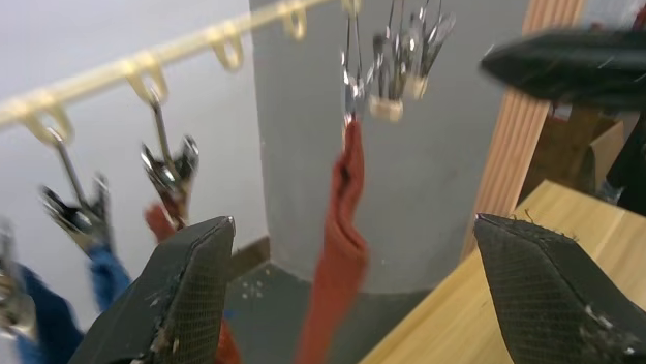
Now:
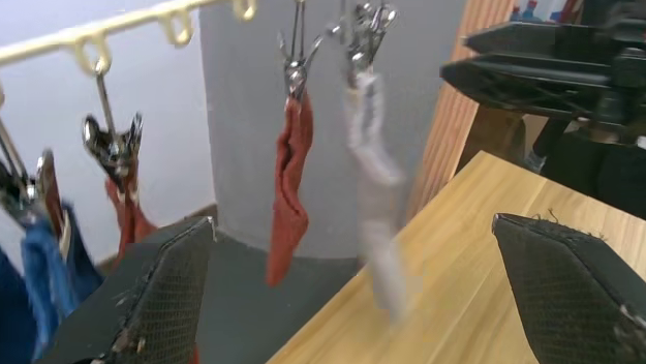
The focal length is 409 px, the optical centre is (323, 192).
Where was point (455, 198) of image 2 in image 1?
hidden
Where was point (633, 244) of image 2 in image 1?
out of view
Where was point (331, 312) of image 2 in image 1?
[381, 357]
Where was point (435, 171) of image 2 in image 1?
[494, 203]
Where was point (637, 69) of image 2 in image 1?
out of view
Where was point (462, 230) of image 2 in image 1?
hidden
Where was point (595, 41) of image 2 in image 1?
moved
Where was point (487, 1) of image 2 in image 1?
[546, 21]
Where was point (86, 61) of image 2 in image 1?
moved
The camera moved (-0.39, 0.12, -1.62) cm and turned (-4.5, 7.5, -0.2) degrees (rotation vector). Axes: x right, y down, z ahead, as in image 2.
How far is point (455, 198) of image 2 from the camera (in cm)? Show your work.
In image 1: hidden, so can't triangulate
Depth ~ 50.4 cm
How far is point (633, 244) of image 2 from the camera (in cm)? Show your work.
In image 1: out of view, so can't triangulate
Depth ~ 47.9 cm
